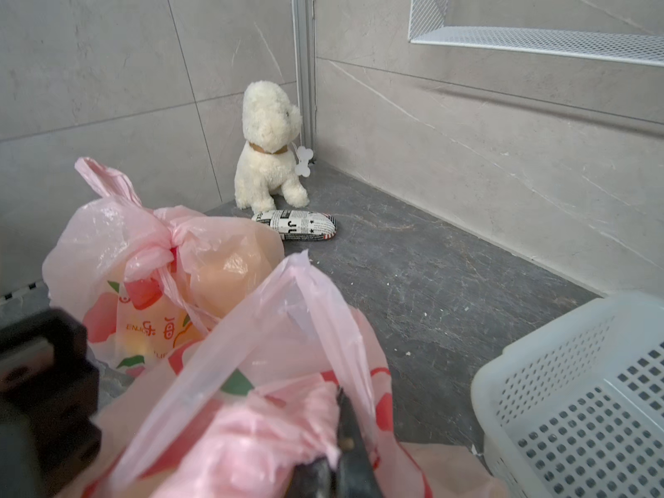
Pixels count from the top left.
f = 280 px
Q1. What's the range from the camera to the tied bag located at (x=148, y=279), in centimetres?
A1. 28.1 centimetres

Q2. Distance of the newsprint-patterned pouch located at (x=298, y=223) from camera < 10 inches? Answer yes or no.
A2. No

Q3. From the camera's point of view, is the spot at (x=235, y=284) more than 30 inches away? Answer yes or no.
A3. No

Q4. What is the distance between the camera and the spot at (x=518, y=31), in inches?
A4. 14.8 inches

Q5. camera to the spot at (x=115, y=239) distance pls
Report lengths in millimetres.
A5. 277 millimetres

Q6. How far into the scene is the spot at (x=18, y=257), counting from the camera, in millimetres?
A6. 483 millimetres

